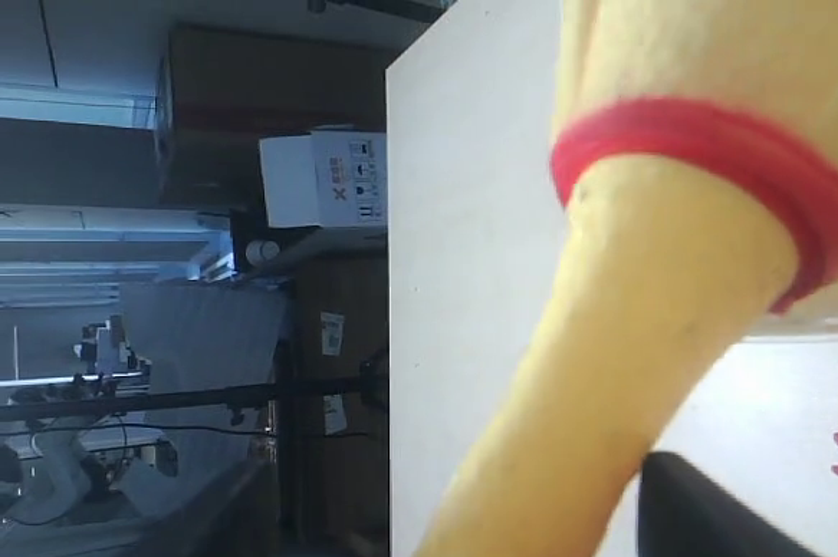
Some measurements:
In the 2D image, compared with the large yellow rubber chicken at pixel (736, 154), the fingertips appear lower.
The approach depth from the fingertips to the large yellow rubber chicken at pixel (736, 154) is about 0.6 cm.
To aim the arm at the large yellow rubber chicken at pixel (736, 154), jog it 4.2 cm right and 5.7 cm up.
